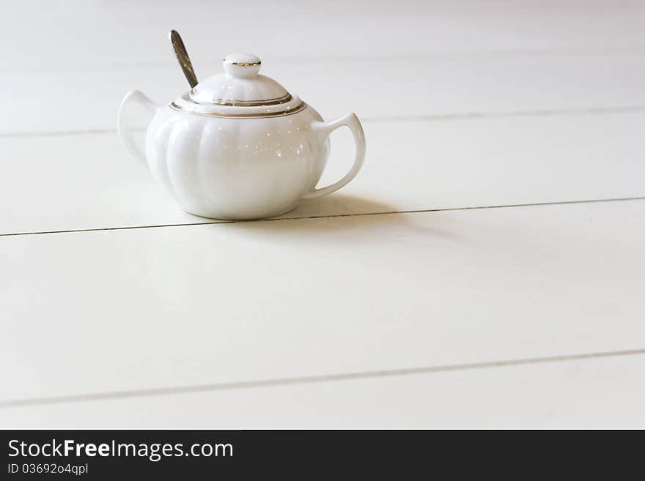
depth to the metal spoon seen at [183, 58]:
0.916 meters
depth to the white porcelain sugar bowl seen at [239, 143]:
0.845 meters
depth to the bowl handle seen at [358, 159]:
0.895 meters
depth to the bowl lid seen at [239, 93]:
0.854 meters
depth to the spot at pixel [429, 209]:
0.929 meters
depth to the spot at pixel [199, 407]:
0.683 meters
